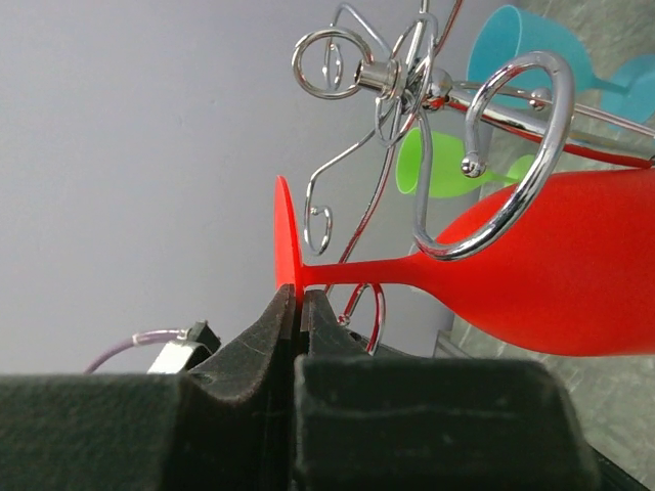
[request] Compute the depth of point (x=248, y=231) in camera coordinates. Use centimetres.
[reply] 63.9 cm or so.
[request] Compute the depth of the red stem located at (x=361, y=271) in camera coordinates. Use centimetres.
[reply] 15.7 cm or so.
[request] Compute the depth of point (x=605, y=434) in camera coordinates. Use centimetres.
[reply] 43.2 cm or so.
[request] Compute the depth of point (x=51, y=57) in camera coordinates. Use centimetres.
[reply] 54.5 cm or so.
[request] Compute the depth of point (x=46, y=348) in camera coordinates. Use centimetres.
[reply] 60.0 cm or so.
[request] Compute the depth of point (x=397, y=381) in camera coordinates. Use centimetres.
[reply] 3.3 cm or so.
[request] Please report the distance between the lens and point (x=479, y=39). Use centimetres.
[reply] The depth is 43.5 cm.
